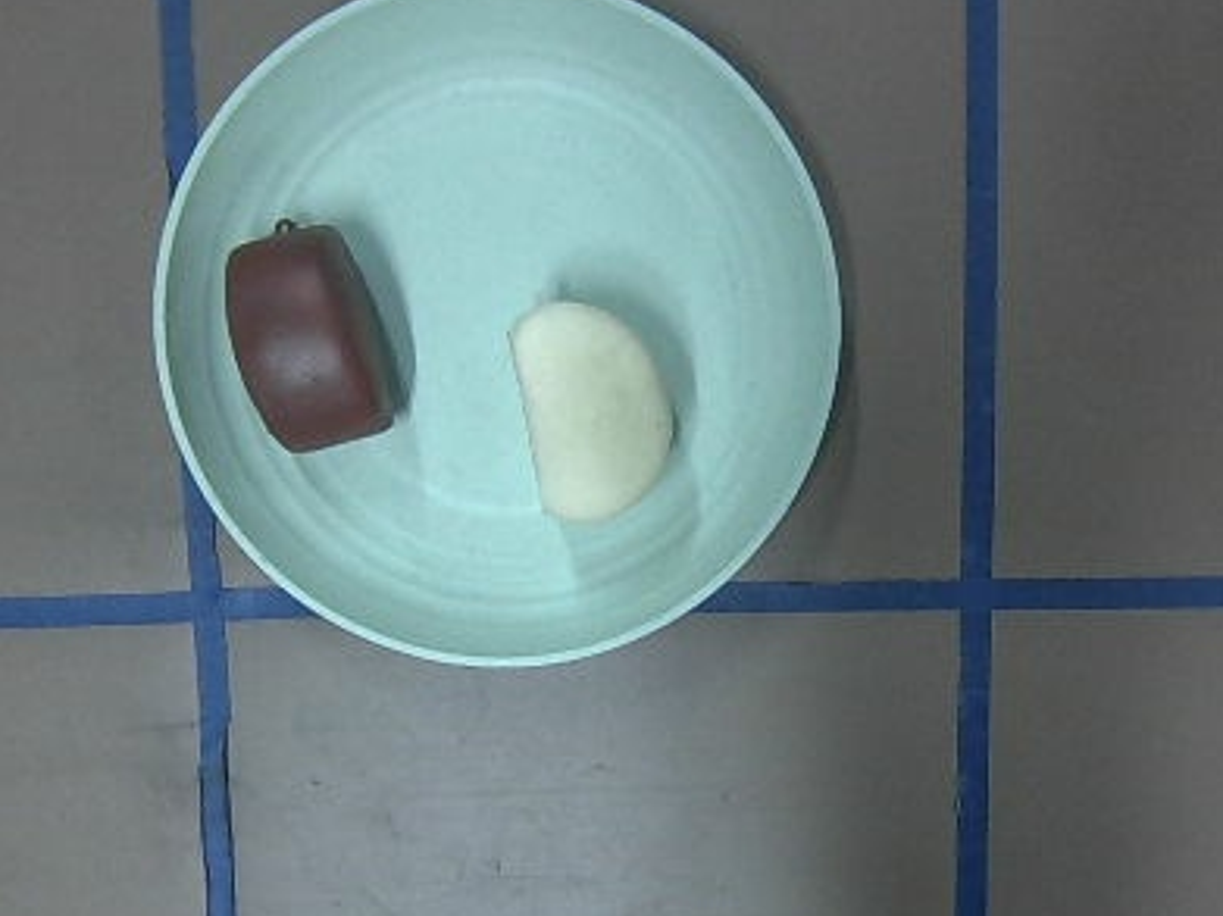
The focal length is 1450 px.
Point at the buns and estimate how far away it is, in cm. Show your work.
Pixel: (592, 411)
Opposite edges: (578, 306), (618, 514)
Size in pixels = √((618 − 578)² + (514 − 306)²) = 212 px
Actual size ≈ 6.1 cm
Depth = focal length × actual size / size in pixels = 1450 × 6.1 / 212 = 41.7 cm
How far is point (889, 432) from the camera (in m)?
0.45
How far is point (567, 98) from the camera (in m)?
0.43
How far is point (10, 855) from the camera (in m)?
0.47
